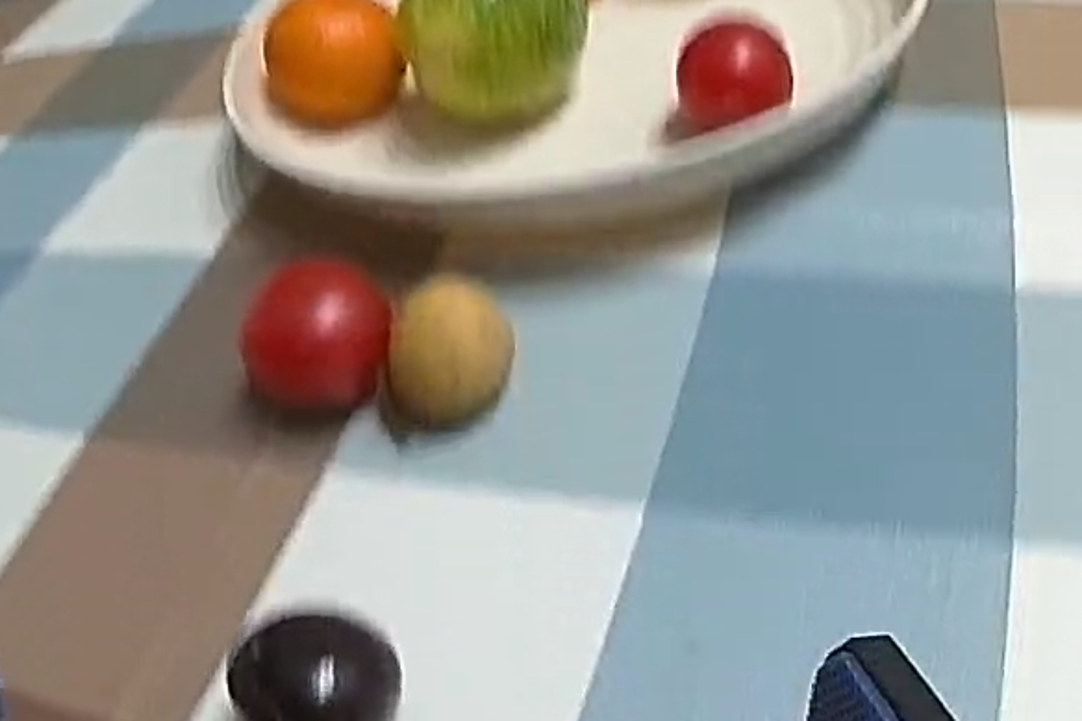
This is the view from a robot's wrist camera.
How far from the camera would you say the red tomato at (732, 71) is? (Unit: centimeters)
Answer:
24
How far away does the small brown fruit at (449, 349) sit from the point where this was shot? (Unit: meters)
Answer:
0.21
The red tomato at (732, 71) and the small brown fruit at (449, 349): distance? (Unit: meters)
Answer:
0.10
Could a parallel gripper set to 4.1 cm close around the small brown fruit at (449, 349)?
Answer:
yes
